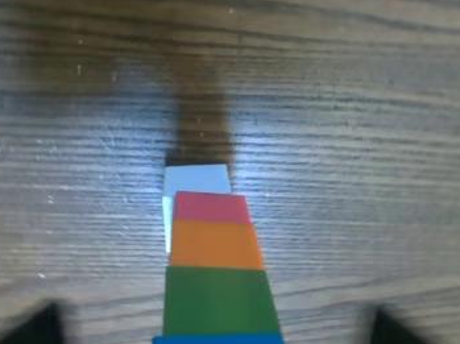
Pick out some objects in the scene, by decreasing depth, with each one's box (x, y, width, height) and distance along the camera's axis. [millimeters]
- light blue block: [162, 165, 69, 88]; 173 mm
- pink block: [174, 191, 78, 33]; 133 mm
- orange block: [170, 219, 94, 50]; 113 mm
- green block: [163, 266, 116, 70]; 92 mm

